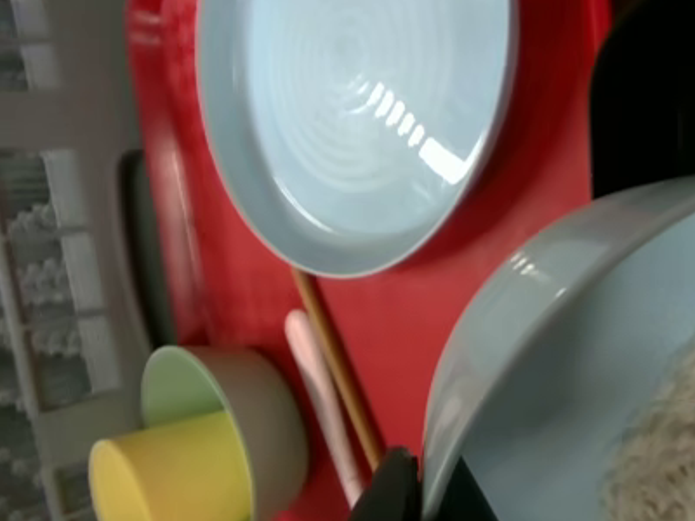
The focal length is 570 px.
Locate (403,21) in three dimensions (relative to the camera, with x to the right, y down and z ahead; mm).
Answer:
(23, -93, 219)

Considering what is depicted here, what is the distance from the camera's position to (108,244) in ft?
1.227

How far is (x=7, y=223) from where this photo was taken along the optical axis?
345 mm

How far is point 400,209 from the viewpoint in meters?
0.238

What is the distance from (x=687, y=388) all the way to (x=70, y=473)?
35.3cm

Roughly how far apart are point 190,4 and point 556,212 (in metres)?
0.255

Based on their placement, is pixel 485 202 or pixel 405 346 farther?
pixel 405 346

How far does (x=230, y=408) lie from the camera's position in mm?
280

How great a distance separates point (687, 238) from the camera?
0.351 ft

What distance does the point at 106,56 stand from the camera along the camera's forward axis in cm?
37.5

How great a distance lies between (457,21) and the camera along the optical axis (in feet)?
0.651

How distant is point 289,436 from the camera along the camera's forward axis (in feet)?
0.985

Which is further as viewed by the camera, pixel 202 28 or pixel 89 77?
pixel 89 77

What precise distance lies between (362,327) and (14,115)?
0.781 ft

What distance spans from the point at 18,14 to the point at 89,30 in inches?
1.42

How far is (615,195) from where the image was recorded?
0.130 metres

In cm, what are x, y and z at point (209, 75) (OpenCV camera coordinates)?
(-6.8, -9.3, 29.6)

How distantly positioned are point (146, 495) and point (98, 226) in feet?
0.571

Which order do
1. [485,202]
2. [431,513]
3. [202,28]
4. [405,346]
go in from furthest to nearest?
[202,28]
[405,346]
[485,202]
[431,513]

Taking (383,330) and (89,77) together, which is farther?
(89,77)

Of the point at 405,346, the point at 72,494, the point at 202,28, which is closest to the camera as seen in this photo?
the point at 405,346

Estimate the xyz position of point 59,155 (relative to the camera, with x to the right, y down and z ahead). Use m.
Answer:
(-0.168, -0.062, 0.359)

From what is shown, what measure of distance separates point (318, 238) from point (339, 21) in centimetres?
9.8
